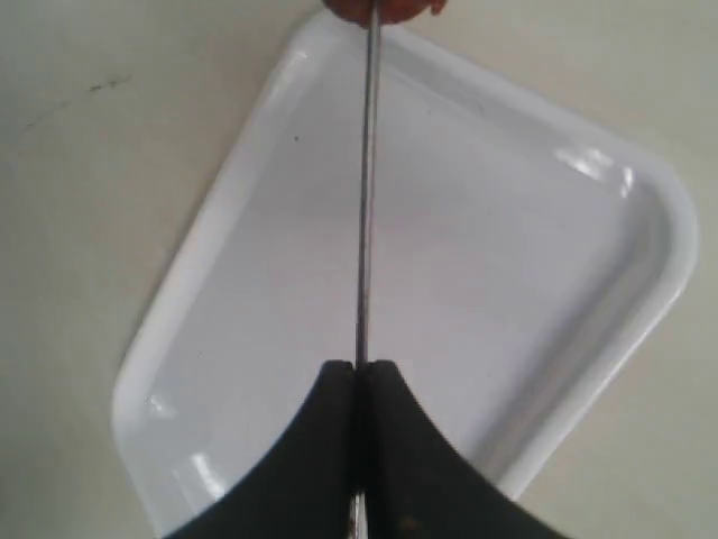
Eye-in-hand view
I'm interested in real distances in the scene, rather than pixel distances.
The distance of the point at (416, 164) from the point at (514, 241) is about 2.0 inches.
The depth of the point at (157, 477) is 11.3 inches.
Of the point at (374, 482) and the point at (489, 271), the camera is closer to the point at (374, 482).
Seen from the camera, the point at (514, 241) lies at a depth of 7.1 inches.
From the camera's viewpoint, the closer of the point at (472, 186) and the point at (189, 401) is the point at (472, 186).
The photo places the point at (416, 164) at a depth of 8.3 inches.
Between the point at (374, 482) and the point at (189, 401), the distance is 8.3 inches.
